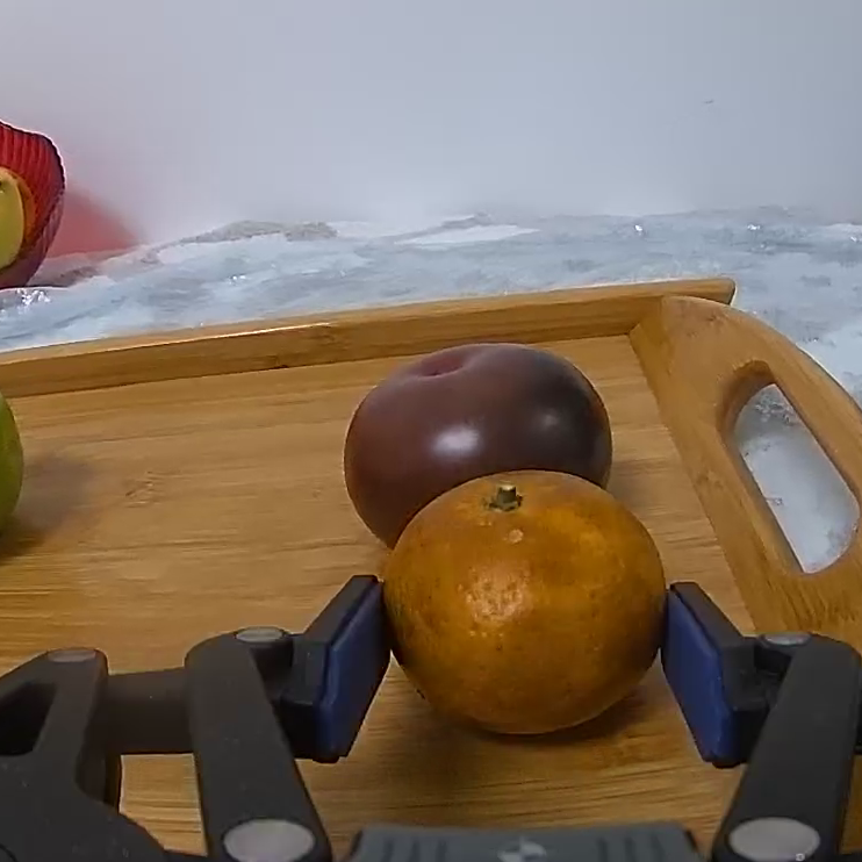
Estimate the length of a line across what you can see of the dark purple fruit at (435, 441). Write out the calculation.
Real size ≈ 6.4 cm
Edge pixels: (344, 468), (597, 396)
Size in pixels = √((597 − 344)² + (468 − 396)²) = 263 px
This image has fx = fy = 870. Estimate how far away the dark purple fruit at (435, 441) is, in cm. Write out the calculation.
Distance = focal length × real size / size in pixels = 870 × 6.4 / 263 = 21.2 cm
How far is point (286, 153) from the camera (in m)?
0.631
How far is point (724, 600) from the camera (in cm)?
19.6
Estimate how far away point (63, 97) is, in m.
0.598
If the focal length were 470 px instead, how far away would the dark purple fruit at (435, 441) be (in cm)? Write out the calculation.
Distance = focal length × real size / size in pixels = 470 × 6.4 / 263 = 11.4 cm
